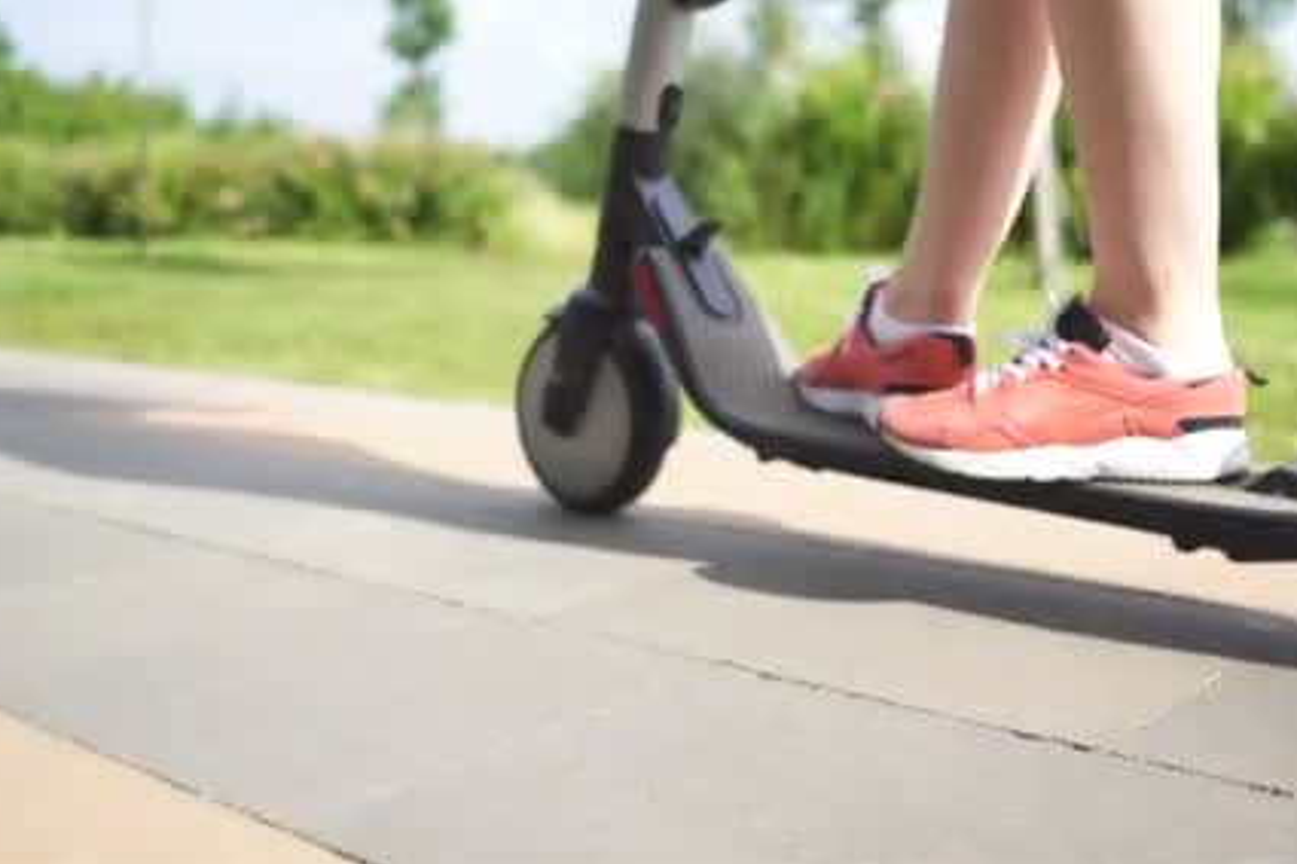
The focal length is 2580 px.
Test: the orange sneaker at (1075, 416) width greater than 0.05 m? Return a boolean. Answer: true
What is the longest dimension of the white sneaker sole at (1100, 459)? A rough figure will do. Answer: approximately 0.2 m
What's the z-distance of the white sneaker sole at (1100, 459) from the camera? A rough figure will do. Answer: approximately 1.7 m
